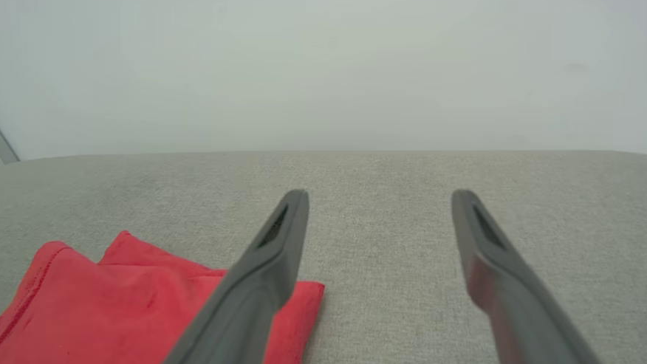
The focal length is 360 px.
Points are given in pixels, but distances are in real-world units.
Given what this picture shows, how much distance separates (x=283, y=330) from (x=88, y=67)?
0.72 meters

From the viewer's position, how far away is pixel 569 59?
1.711 ft

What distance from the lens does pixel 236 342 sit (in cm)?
6.8

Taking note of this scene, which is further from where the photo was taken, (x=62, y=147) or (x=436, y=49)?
(x=62, y=147)

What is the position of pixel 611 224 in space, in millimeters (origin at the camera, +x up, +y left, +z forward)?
(-41, -275, 309)

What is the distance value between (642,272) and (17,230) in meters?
0.63

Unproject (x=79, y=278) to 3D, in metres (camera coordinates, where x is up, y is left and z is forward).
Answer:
(-0.070, 0.175, 0.285)

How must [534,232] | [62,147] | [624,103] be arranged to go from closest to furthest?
[534,232] → [624,103] → [62,147]

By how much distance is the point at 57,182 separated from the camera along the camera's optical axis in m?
0.56

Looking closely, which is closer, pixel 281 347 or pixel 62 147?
pixel 281 347

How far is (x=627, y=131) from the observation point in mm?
553

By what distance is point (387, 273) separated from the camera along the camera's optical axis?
29.9 centimetres

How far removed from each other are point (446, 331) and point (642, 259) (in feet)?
0.62

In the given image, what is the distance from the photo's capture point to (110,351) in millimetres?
247

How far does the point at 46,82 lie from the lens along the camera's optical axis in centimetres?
79.5

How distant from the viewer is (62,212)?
1.544 ft

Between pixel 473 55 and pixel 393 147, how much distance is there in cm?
21.2

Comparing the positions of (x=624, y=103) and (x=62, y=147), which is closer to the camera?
(x=624, y=103)

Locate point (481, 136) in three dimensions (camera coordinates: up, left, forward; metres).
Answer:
(0.083, -0.284, 0.623)

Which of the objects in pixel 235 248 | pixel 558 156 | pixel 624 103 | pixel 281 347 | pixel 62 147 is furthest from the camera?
pixel 62 147

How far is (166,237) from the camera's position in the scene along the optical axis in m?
0.39

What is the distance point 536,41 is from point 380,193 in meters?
0.37

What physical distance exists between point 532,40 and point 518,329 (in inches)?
23.47
